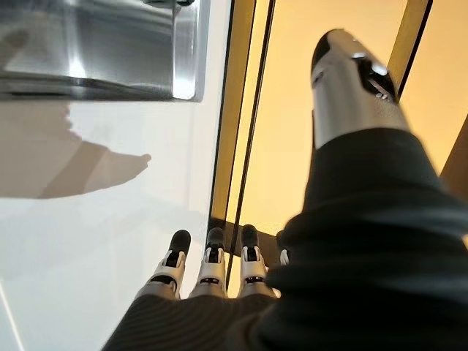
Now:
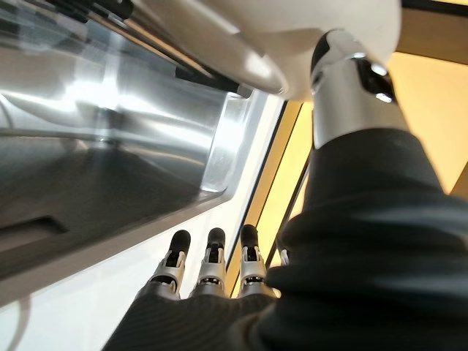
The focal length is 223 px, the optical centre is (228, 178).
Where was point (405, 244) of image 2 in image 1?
on the gripper
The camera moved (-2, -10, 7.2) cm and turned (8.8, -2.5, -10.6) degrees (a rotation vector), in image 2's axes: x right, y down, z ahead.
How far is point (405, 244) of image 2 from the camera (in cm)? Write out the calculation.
Match in image 1: it moves with the camera, so can't triangulate
Depth by eye ~ 3.9 cm
